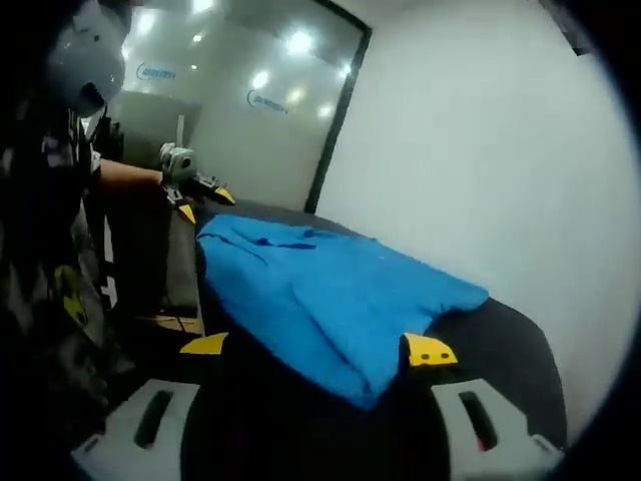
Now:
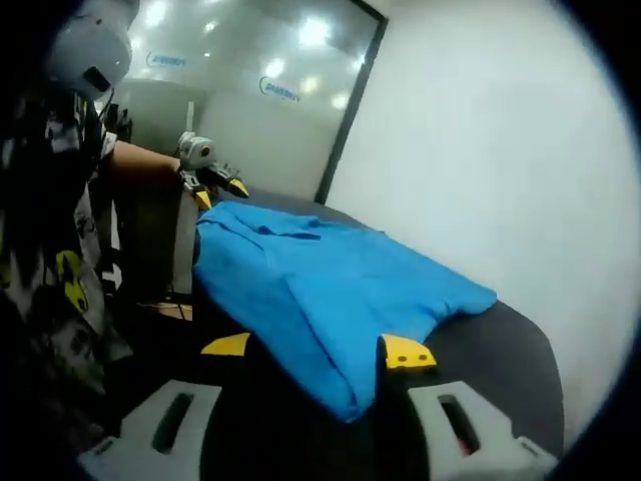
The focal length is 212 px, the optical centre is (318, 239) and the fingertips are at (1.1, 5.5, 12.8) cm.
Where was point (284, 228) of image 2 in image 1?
[282, 239]
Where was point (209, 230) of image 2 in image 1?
[211, 243]
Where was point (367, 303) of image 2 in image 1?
[369, 305]
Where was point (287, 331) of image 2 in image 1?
[296, 334]
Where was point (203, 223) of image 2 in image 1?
[205, 237]
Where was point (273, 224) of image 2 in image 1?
[271, 236]
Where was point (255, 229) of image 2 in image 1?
[254, 241]
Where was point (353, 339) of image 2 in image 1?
[361, 337]
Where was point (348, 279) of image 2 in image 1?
[348, 284]
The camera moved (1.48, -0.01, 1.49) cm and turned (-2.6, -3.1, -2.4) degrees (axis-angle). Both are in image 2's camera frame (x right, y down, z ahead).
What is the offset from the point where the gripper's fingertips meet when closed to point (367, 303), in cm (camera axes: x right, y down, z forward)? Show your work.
Same point in image 1: (369, 305)
Lens distortion: small
Corrected for the turn = (369, 305) rotated by (2.6, 3.1, 2.4) degrees = (378, 298)
Parallax in x = 378 - 367 = 11 px
Pixels from centre = 378 - 318 = 60 px
Depth = (focal length × move right - pixels from centre × move ahead) / parallax = (212 × 1.48 - 60 × 1.49) / 11 = (313.76 - 89.4) / 11 = 224.36 / 11 = 20.4 cm
Right of the camera ≈ 4.9 cm
Down from the camera ≈ 6.4 cm
Offset = (right, down, depth) - fingertips = (4.9, 6.4, 20.4) - (1.1, 5.5, 12.8) = (3.8, 0.9, 7.6) cm
Would closing now pinch that exact spot? no
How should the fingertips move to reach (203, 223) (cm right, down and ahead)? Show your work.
Same point in image 1: (205, 237)
Lens distortion: noticeable, but triangulation still works here
Corrected for the turn = (205, 237) rotated by (2.6, 3.1, 2.4) degrees = (220, 223)
Parallax in x = 220 - 203 = 17 px
Pixels from centre = 220 - 318 = -98 px
Depth = (focal length × move right - pixels from centre × move ahead) / parallax = (212 × 1.48 - (-98) × 1.49) / 17 = (313.76 - (-146.02)) / 17 = 459.78 / 17 = 27.0 cm
Right of the camera ≈ -16.4 cm
Down from the camera ≈ -2.3 cm
Offset = (right, down, depth) - fingertips = (-16.4, -2.3, 27.0) - (1.1, 5.5, 12.8) = (-17.5, -7.8, 14.2) cm
Would closing now pinch that exact spot? no
